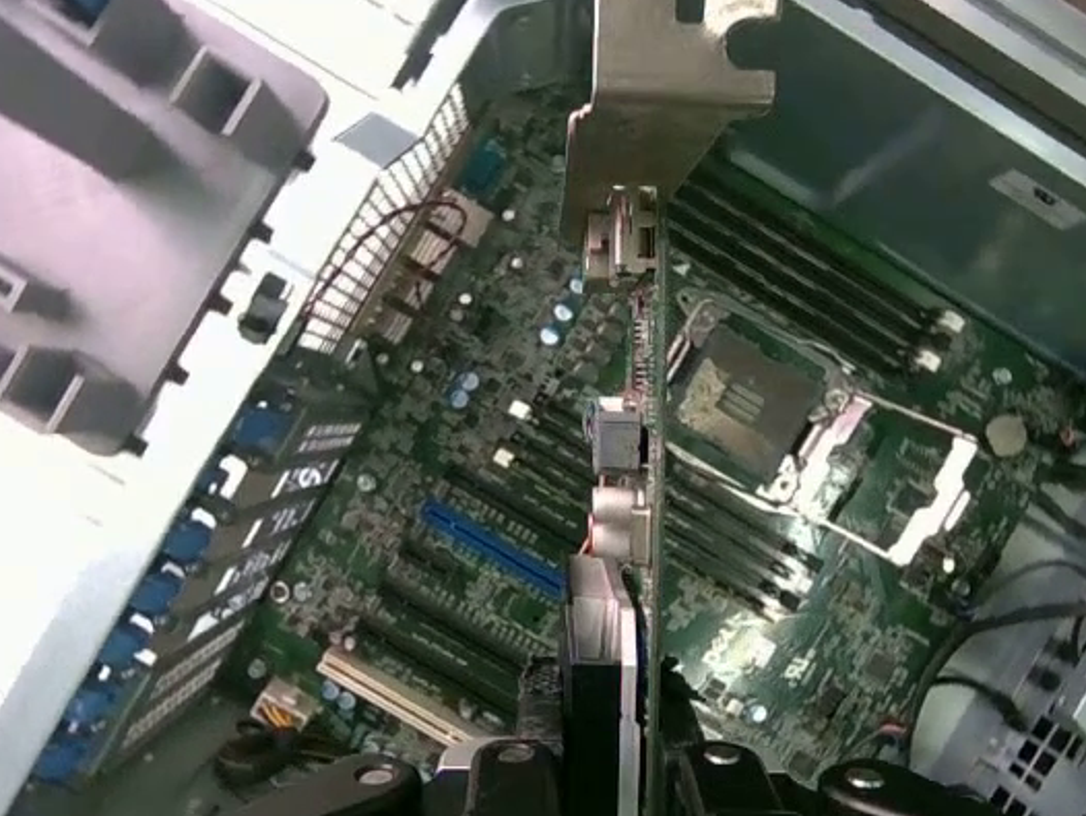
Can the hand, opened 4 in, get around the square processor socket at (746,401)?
Yes.
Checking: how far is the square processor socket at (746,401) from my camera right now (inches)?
Approximately 14.7 in.
